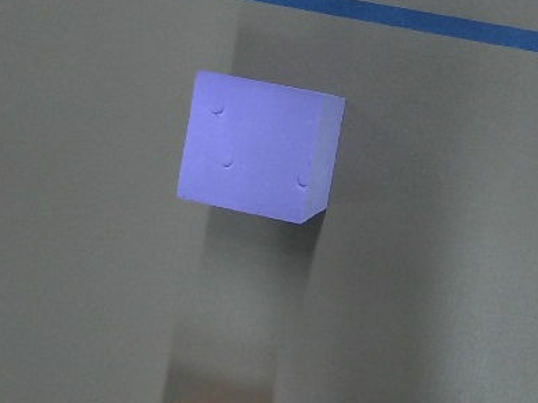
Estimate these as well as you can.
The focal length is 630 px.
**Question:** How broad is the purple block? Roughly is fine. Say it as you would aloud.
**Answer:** seven centimetres

